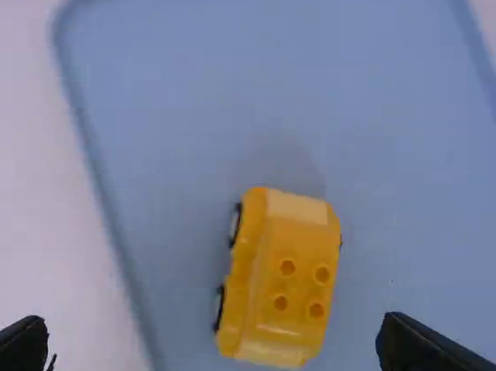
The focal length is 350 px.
gripper to the light-blue rounded tray at (347,96) move?? left right up down fwd back
A) right 3.4 inches, then up 1.5 inches, then forward 6.6 inches
B) left 3.4 inches, then up 1.5 inches, then forward 6.6 inches
C) left 3.4 inches, then down 1.5 inches, then forward 6.6 inches
D) right 3.4 inches, then down 1.5 inches, then forward 6.6 inches
A) right 3.4 inches, then up 1.5 inches, then forward 6.6 inches
Estimate the straight-line distance from the gripper tips to the yellow plastic block car at (285,238).
A) 6.9 inches
B) 3.3 inches
B) 3.3 inches
